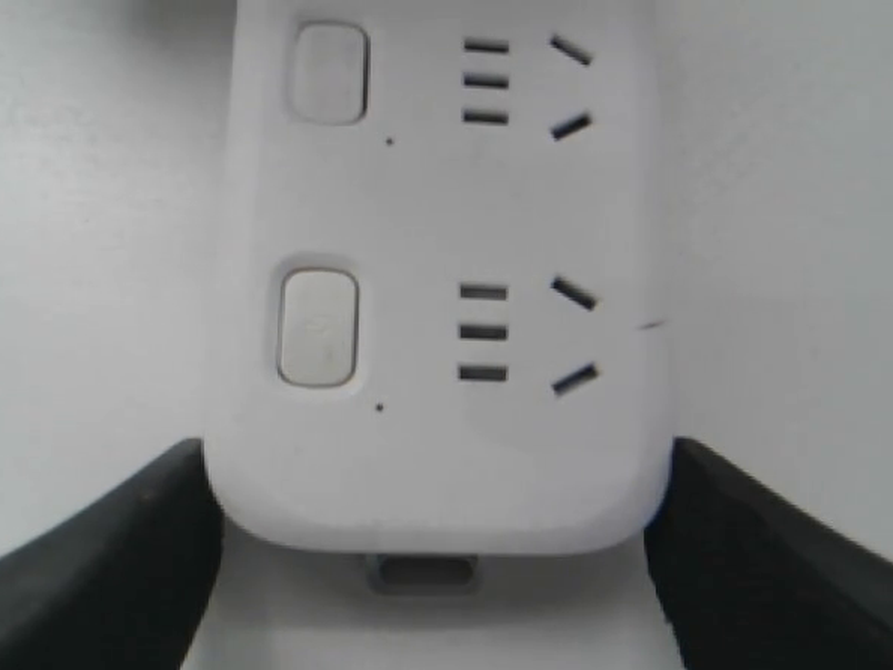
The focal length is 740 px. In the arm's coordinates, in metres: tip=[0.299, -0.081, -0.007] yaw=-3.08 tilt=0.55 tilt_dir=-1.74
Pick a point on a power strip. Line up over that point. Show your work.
Power strip: at (438, 353)
Spot straight below the gripper: (444, 524)
Gap right in the picture ≈ -0.002 m
Gap up in the picture ≈ 0.025 m
Picture right, in the arm's axes = (cos(yaw), sin(yaw)) = (cos(-3.08), sin(-3.08)) = (-0.998, -0.062)
Picture up, in the arm's axes = (-sin(yaw), cos(yaw)) = (0.062, -0.998)
Move = gap right * picture right + gap up * picture up = -0.002 * (-0.998, -0.062) + 0.025 * (0.062, -0.998) = (0.004, -0.025) m
New position = tip + move = (0.299, -0.081) + (0.004, -0.025) = (0.303, -0.106) m
Length of the move = sqrt(0.004^2 + (-0.025)^2) = 0.025 m
Already lined up (within 0.02 m)? 0.025 >= 0.02, so no
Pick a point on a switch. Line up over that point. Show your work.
Switch: at (318, 314)
Spot straight below the gripper: (444, 524)
Gap right in the picture ≈ -0.020 m
Gap up in the picture ≈ 0.031 m
Picture right, in the arm's axes = (cos(yaw), sin(yaw)) = (cos(-3.08), sin(-3.08)) = (-0.998, -0.062)
Picture up, in the arm's axes = (-sin(yaw), cos(yaw)) = (0.062, -0.998)
Move = gap right * picture right + gap up * picture up = -0.020 * (-0.998, -0.062) + 0.031 * (0.062, -0.998) = (0.022, -0.030) m
New position = tip + move = (0.299, -0.081) + (0.022, -0.030) = (0.321, -0.111) m
Length of the move = sqrt(0.022^2 + (-0.030)^2) = 0.037 m
Already lined up (within 0.02 m)? 0.037 >= 0.02, so no
